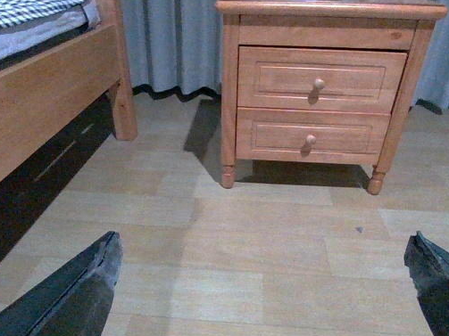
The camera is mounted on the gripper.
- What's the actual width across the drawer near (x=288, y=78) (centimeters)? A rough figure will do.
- Around 14 cm.
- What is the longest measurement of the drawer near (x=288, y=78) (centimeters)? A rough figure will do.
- Around 37 cm.
